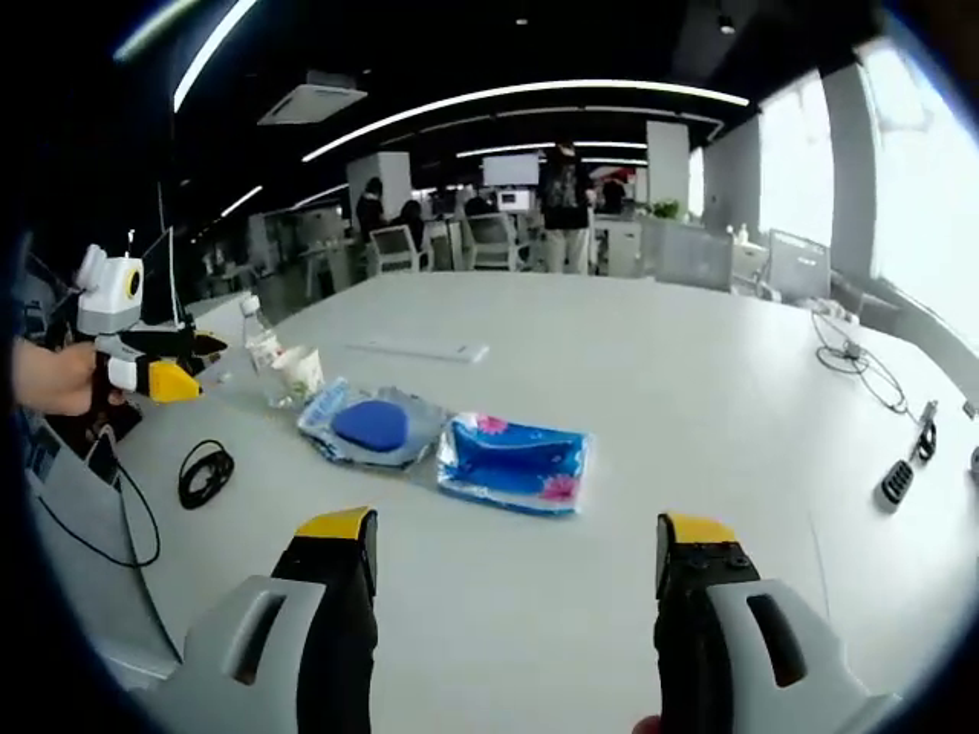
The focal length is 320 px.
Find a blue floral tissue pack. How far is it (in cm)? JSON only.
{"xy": [517, 467], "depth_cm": 29.1}
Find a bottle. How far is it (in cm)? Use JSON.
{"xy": [260, 340], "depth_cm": 36.1}
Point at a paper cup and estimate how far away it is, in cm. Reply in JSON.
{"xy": [297, 366], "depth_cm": 36.3}
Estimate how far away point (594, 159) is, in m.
4.551
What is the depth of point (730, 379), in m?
0.410
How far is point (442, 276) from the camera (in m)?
1.058
